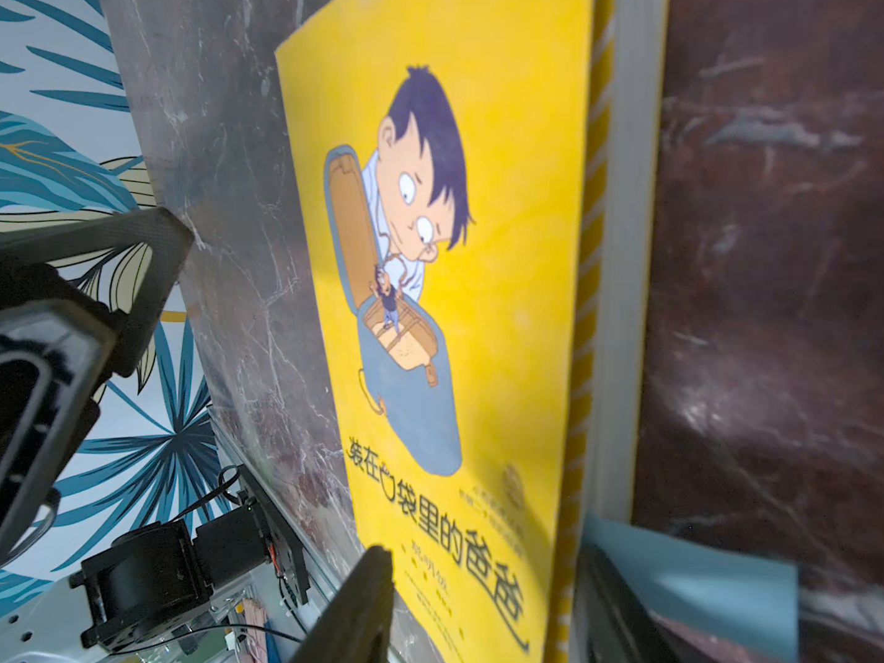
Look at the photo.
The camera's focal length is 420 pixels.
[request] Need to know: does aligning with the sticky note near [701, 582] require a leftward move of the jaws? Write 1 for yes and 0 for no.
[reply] 0
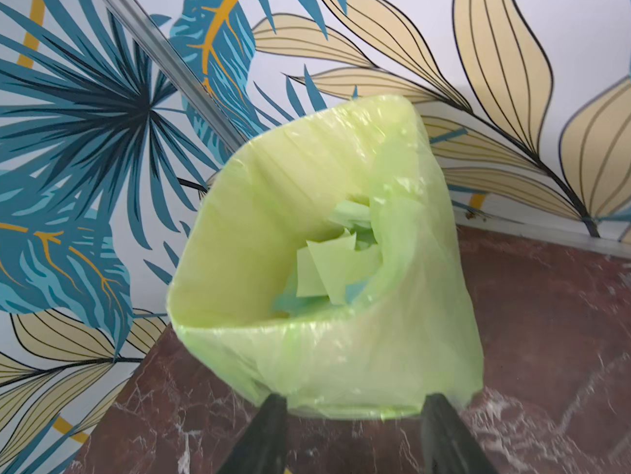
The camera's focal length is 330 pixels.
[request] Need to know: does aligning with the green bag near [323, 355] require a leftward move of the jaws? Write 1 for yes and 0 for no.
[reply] 1
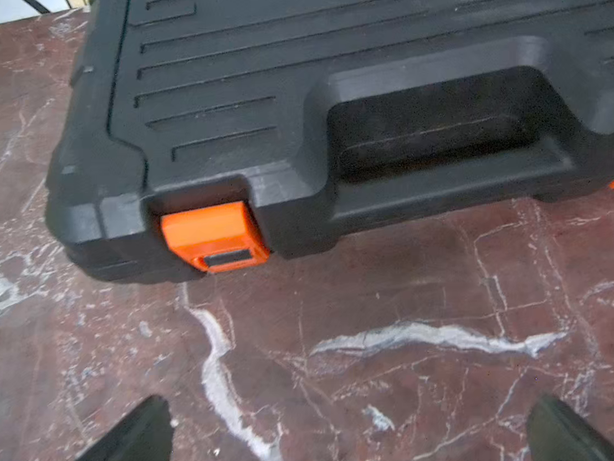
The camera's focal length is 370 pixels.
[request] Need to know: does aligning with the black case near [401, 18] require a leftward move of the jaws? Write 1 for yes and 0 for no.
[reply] 0
